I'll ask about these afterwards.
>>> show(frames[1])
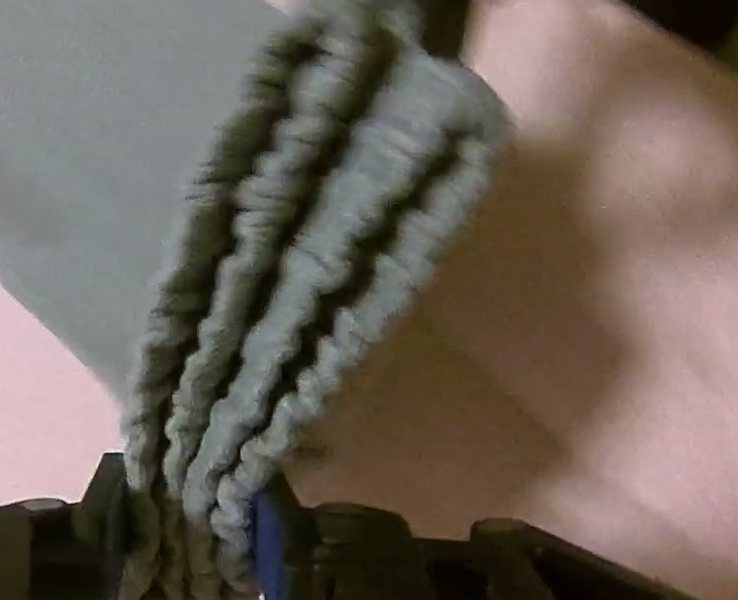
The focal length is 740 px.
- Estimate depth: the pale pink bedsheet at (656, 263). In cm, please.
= 28.8
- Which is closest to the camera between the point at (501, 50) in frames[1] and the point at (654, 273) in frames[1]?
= point at (654, 273) in frames[1]
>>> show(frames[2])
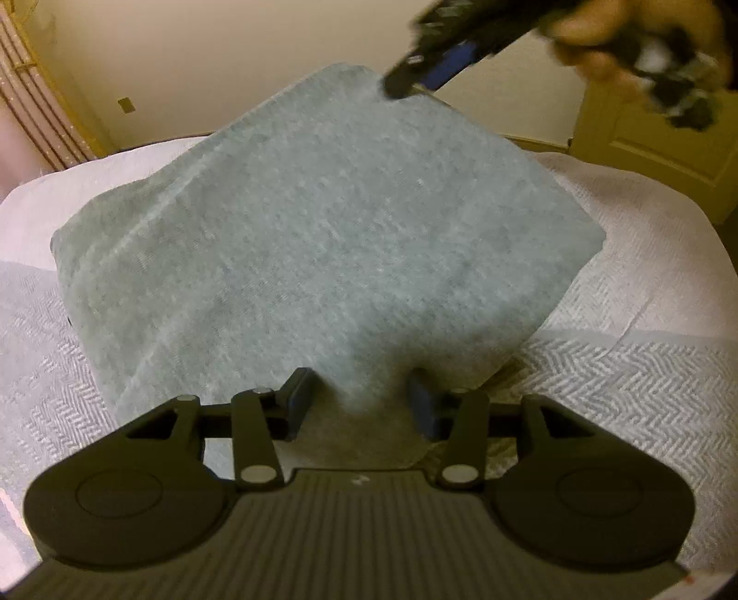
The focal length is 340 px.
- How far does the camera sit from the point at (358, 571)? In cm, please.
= 3.9
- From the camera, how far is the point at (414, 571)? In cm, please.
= 3.8
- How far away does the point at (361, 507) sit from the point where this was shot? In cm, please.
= 5.2
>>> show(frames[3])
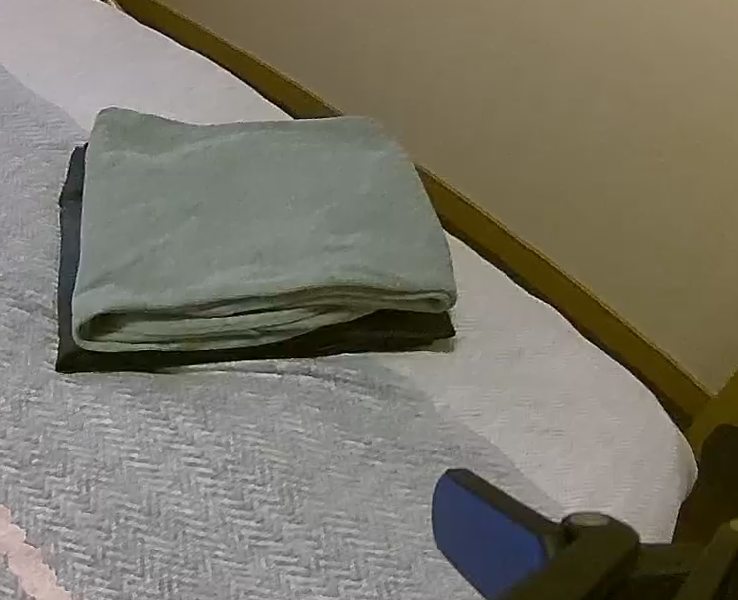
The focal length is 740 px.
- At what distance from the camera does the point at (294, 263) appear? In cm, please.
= 59.1
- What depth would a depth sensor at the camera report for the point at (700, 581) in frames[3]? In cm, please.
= 8.1
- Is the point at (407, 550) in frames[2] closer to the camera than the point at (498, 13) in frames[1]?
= yes
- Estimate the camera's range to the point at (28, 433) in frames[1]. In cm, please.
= 36.6
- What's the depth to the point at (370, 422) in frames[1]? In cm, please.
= 30.7
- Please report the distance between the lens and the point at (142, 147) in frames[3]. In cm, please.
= 67.1
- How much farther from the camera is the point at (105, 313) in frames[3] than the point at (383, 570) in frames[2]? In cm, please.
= 50.5
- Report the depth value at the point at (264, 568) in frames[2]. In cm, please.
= 3.8
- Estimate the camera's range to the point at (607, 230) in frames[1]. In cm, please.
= 30.0
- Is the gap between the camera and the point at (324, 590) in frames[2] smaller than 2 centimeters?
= no
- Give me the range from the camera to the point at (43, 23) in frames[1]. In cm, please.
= 47.3
